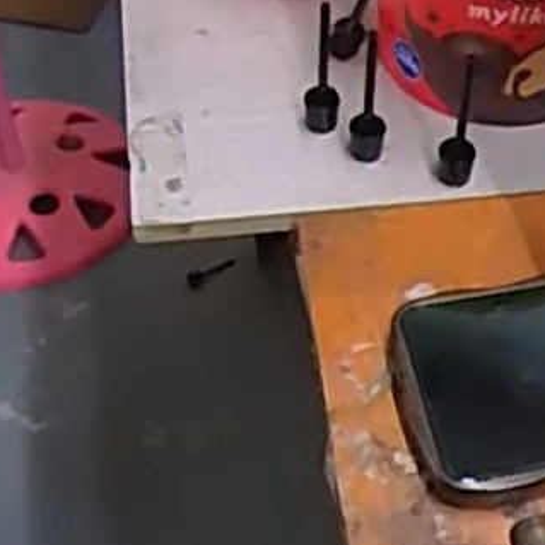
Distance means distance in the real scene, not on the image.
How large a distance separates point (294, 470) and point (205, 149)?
32.67 inches

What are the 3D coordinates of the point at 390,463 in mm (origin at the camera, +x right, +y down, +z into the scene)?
(39, 64, 386)

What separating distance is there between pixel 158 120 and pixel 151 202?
0.04 m

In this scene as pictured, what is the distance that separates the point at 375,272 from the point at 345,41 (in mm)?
128

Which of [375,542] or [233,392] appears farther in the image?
[233,392]

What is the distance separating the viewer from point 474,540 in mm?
367

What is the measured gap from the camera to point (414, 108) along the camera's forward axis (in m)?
0.48

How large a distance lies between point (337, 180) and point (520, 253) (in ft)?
0.28

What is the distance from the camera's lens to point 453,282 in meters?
0.42

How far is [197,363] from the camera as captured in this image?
4.273ft

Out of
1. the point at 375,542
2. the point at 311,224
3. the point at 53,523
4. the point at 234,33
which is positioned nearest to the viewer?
the point at 375,542

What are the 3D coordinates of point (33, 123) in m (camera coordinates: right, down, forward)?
(-0.298, -0.187, 1.468)

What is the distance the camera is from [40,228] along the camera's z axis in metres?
1.38

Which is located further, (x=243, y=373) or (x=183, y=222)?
(x=243, y=373)

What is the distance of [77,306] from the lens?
4.406 feet

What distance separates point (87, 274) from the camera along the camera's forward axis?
53.26 inches

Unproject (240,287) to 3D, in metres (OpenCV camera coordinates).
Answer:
(-0.037, 0.017, 1.338)

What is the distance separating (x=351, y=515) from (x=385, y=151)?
16.5 centimetres

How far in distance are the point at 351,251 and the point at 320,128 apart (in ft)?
0.22

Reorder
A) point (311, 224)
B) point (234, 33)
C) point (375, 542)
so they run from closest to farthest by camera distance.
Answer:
point (375, 542) → point (311, 224) → point (234, 33)

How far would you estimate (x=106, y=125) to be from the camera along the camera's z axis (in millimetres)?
1437

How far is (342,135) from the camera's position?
483 millimetres

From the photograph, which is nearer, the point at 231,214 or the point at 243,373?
the point at 231,214
